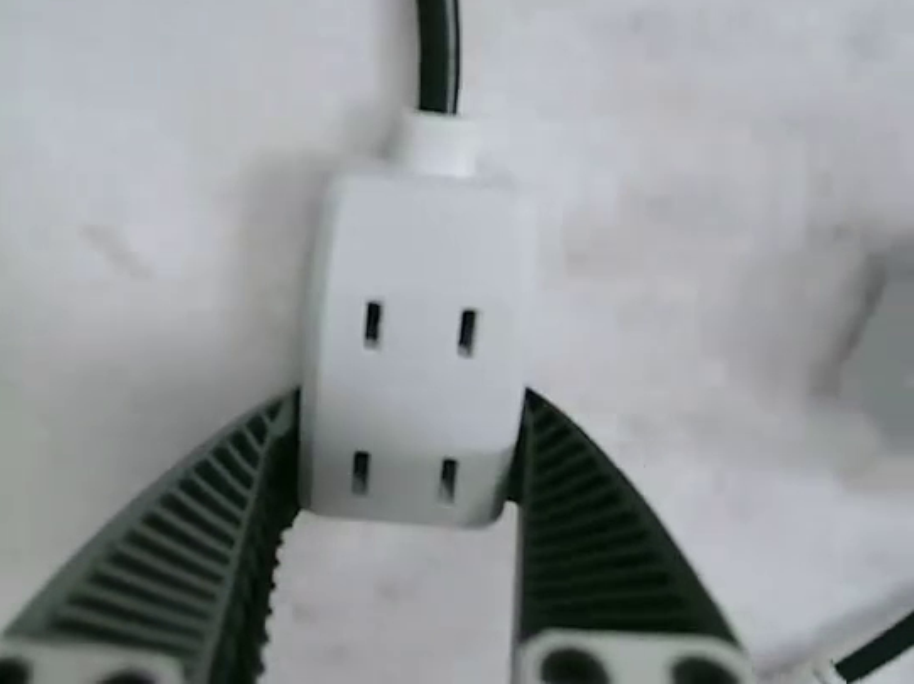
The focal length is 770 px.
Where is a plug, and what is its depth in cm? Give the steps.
Pixel: (424, 252)
Edges: (307, 308), (526, 327)
Span in pixels = sqrt((526 - 307)^2 + (327 - 308)^2) = 220 px
Physical span: about 2.9 cm
Distance = focal length * physical span / span in pixels = 770 * 2.9 / 220 = 10.2 cm
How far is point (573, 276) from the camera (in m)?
0.102
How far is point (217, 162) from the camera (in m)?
0.096
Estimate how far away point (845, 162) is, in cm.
9.5
